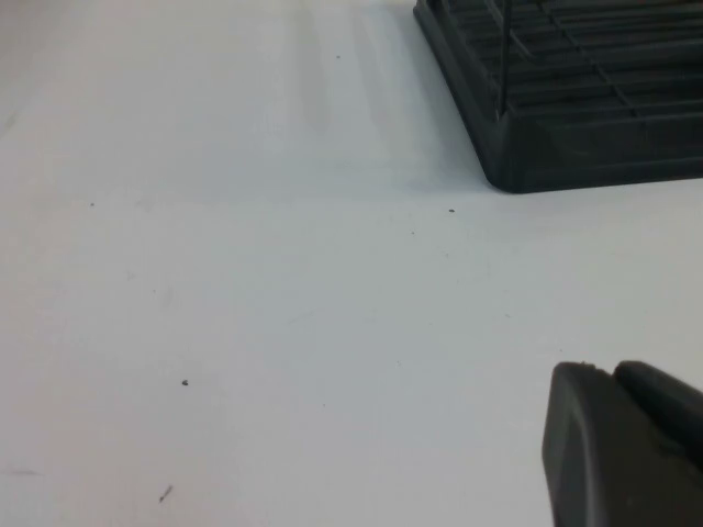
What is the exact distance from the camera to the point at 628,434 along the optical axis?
0.087 m

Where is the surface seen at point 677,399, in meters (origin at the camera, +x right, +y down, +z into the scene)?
(0.047, 0.019, 0.098)

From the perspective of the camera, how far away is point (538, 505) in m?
0.251

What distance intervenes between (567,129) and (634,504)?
13.46 inches

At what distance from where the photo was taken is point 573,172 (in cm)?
40.1

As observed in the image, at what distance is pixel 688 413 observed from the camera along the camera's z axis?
0.094 metres

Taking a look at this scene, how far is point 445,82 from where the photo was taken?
511mm

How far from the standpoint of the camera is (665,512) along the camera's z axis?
6.8 cm

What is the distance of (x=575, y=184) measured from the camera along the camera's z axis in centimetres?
40.5

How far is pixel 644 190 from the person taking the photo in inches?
15.92

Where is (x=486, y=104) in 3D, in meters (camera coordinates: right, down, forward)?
(0.081, -0.102, 0.413)

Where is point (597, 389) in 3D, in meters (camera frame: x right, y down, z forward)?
(0.037, 0.018, 0.102)

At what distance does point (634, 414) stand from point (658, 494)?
23mm

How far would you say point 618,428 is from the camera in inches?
3.49
